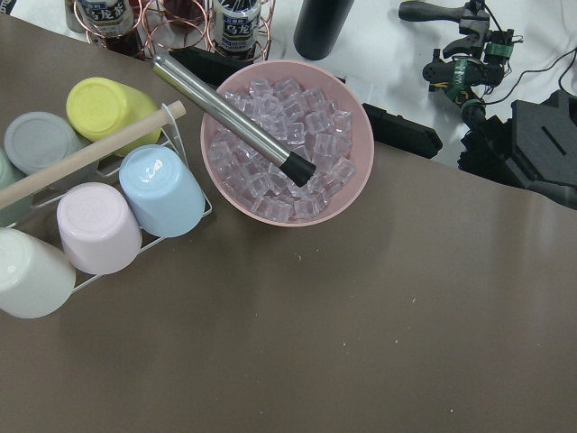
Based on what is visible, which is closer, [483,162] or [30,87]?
[30,87]

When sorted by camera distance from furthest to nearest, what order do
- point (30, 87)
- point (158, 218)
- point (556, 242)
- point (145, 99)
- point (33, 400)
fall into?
1. point (556, 242)
2. point (30, 87)
3. point (33, 400)
4. point (145, 99)
5. point (158, 218)

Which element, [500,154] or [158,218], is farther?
[500,154]

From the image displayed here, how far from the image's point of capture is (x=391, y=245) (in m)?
0.57

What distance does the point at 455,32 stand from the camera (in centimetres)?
77.7

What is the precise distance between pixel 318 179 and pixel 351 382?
0.26 meters

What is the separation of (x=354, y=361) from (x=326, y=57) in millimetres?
499

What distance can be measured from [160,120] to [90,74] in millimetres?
247

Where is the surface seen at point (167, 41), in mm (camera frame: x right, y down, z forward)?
(-194, -282, 668)

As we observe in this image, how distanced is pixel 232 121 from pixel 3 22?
14.02 inches

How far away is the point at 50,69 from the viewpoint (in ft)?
1.77

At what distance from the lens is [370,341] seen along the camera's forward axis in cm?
54.3

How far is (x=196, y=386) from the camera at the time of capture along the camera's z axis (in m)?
0.50

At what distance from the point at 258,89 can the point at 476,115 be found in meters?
0.38

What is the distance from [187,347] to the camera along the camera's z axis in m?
0.51

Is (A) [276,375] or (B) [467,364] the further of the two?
(B) [467,364]

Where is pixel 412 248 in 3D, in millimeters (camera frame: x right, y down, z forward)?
(170, 41, 576)

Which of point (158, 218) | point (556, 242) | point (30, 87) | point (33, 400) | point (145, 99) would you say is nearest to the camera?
point (158, 218)

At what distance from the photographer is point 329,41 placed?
26.75 inches

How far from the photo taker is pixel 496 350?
56.9 cm

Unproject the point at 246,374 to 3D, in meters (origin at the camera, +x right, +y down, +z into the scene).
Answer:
(-0.052, 0.190, 0.511)

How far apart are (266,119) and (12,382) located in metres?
0.41

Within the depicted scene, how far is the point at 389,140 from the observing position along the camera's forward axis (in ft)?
1.96
